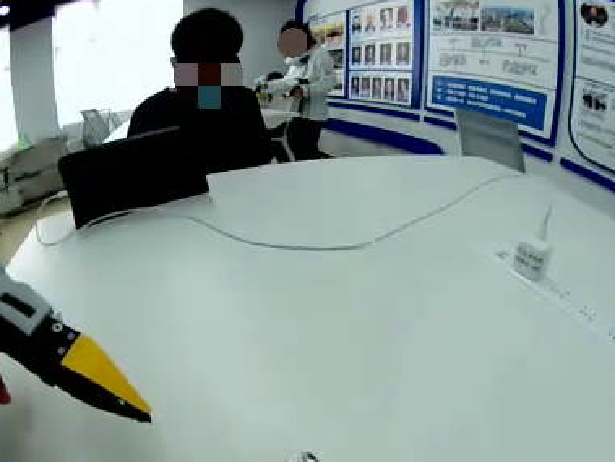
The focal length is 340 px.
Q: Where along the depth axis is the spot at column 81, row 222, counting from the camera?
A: 44.0 centimetres
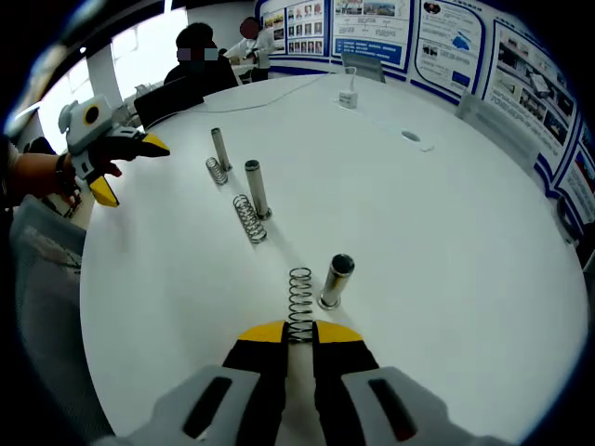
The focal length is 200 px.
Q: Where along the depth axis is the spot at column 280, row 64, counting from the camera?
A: 275.2 centimetres
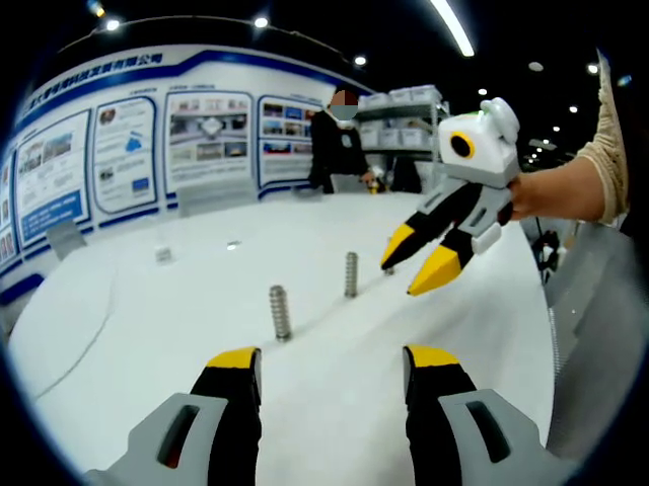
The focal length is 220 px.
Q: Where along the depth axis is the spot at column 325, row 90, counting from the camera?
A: 234.7 centimetres
